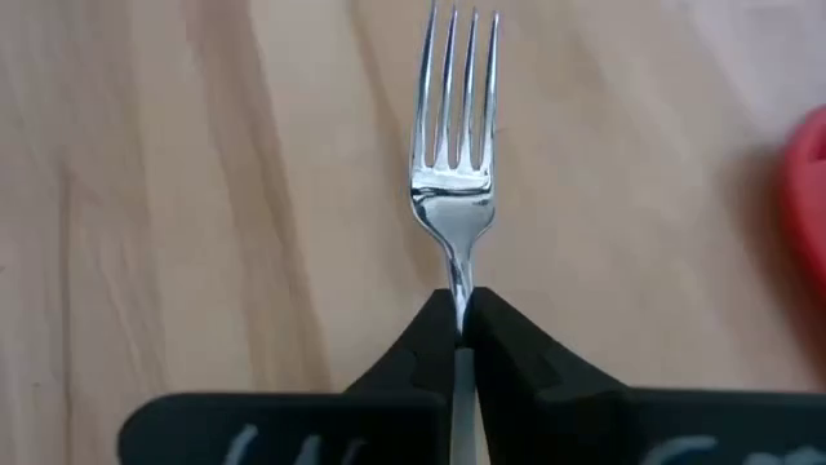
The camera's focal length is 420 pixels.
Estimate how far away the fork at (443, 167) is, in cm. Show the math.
Actual size ≈ 2.6 cm
Edges: (409, 167), (493, 169)
Size in pixels = √((493 − 409)² + (169 − 167)²) = 84 px
Distance from the camera = focal length × actual size / size in pixels = 420 × 2.6 / 84 = 13.0 cm
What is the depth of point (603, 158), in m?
0.182
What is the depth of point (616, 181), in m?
0.179
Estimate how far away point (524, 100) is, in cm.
18.5
